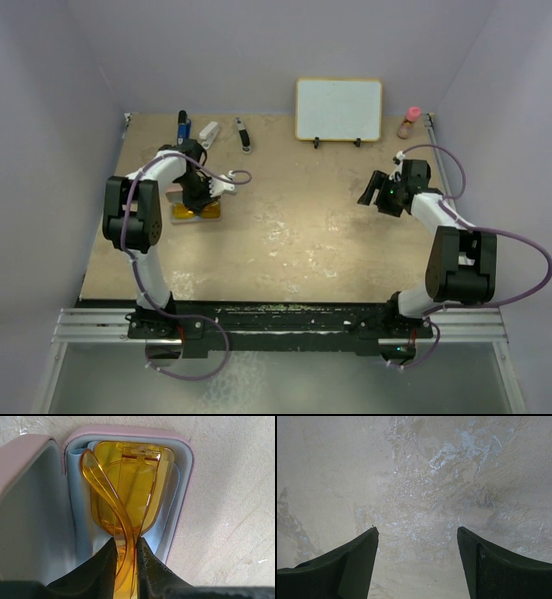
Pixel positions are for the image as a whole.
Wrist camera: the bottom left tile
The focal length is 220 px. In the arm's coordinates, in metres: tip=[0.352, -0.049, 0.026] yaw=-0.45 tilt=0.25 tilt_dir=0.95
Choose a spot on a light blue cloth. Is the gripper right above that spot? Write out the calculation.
Light blue cloth: pixel (80, 522)
Where the gripper would land: (127, 543)
Gap right in the image ≈ -0.032 m
Gap up in the image ≈ 0.013 m
Image right, in the arm's axes = (cos(yaw), sin(yaw)) = (cos(-0.45), sin(-0.45)) = (0.900, -0.435)
Image up, in the arm's axes = (-sin(yaw), cos(yaw)) = (0.435, 0.900)
Move = gap right × image right + gap up × image up = -0.032 × (0.900, -0.435) + 0.013 × (0.435, 0.900) = (-0.023, 0.026) m
Goal = tip + move = (0.352, -0.049) + (-0.023, 0.026) = (0.329, -0.023) m
Length of the move = √((-0.023)² + 0.026²) = 0.035 m
Lined up (within 0.02 m)? 0.035 ≥ 0.02, so no
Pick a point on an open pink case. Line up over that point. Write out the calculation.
Open pink case: pixel (184, 483)
Where the gripper would land: (127, 543)
Gap right in the image ≈ 0.038 m
Gap up in the image ≈ 0.039 m
Image right, in the arm's axes = (cos(yaw), sin(yaw)) = (cos(-0.45), sin(-0.45)) = (0.900, -0.435)
Image up, in the arm's axes = (-sin(yaw), cos(yaw)) = (0.435, 0.900)
Move = gap right × image right + gap up × image up = 0.038 × (0.900, -0.435) + 0.039 × (0.435, 0.900) = (0.051, 0.019) m
Goal = tip + move = (0.352, -0.049) + (0.051, 0.019) = (0.403, -0.030) m
Length of the move = √(0.051² + 0.019²) = 0.054 m
Lined up before the move (within 0.02 m)? 0.054 ≥ 0.02, so no
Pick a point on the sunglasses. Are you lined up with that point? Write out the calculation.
Sunglasses: pixel (128, 491)
Where the gripper would land: (127, 543)
Gap right in the image ≈ 0.001 m
Gap up in the image ≈ 0.038 m
Image right, in the arm's axes = (cos(yaw), sin(yaw)) = (cos(-0.45), sin(-0.45)) = (0.900, -0.435)
Image up, in the arm's axes = (-sin(yaw), cos(yaw)) = (0.435, 0.900)
Move = gap right × image right + gap up × image up = 0.001 × (0.900, -0.435) + 0.038 × (0.435, 0.900) = (0.017, 0.034) m
Goal = tip + move = (0.352, -0.049) + (0.017, 0.034) = (0.369, -0.015) m
Length of the move = √(0.017² + 0.034²) = 0.038 m
Lined up (within 0.02 m)? 0.038 ≥ 0.02, so no
